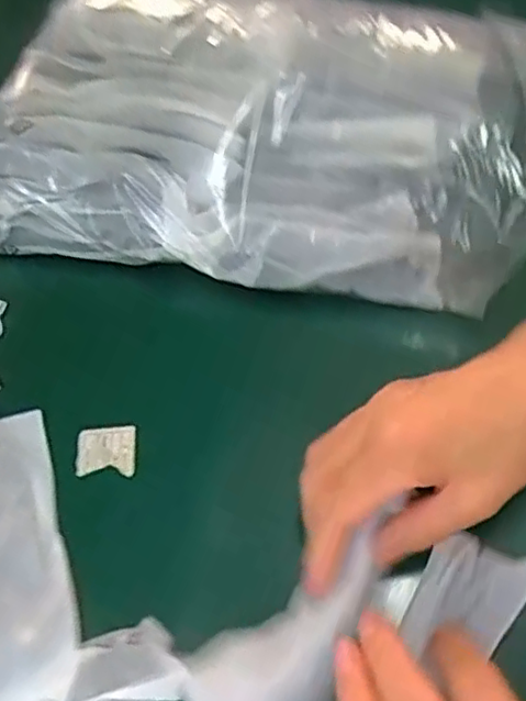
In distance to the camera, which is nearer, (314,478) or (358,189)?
(314,478)

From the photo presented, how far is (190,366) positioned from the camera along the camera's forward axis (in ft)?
1.976

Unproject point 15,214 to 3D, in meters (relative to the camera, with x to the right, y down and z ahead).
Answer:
(-0.130, -0.072, 0.389)

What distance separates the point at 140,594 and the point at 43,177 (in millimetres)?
372

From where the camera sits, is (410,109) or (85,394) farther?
(85,394)

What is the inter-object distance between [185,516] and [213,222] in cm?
32.6

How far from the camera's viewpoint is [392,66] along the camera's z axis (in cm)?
40.8

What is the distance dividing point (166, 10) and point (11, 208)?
0.141 metres

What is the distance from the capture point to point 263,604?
0.613 meters

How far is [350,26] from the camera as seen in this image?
411 mm

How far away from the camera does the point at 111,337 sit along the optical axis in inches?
23.48

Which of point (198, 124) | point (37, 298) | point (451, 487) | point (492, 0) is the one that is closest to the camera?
point (451, 487)

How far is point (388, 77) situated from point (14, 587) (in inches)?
13.09

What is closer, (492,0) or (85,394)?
(85,394)

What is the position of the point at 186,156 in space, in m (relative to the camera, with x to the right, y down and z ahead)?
(-0.039, -0.100, 0.374)

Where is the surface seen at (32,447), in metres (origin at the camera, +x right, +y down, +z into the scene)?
(-0.116, 0.049, 0.373)

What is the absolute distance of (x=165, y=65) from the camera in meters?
0.396

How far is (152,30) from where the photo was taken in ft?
1.328

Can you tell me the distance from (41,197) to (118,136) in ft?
0.167

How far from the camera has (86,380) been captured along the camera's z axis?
1.990 feet

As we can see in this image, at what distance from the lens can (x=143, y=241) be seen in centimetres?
38.5

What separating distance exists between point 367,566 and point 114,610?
1.152ft

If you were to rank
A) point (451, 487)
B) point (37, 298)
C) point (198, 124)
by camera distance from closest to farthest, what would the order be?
1. point (451, 487)
2. point (198, 124)
3. point (37, 298)
